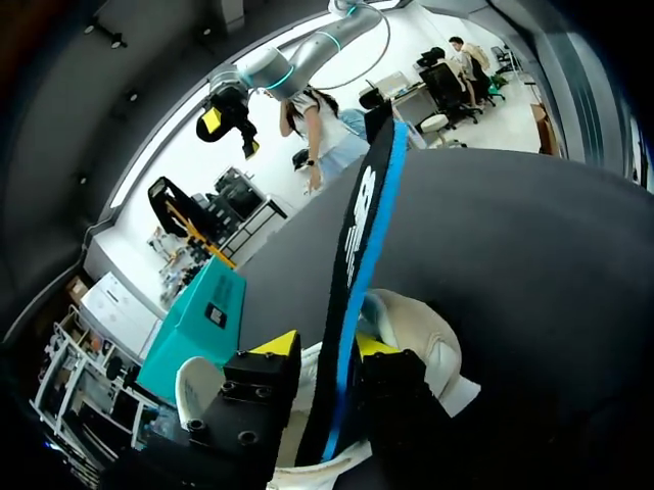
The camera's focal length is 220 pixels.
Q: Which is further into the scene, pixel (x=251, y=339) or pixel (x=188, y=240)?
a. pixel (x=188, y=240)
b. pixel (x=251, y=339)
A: a
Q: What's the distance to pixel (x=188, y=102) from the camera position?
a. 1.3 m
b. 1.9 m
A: b
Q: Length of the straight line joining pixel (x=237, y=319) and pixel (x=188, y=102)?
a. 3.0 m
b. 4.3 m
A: a
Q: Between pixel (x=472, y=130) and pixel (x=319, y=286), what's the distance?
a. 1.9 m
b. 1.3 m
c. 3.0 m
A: c
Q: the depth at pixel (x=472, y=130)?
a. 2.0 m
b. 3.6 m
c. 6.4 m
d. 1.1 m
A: a
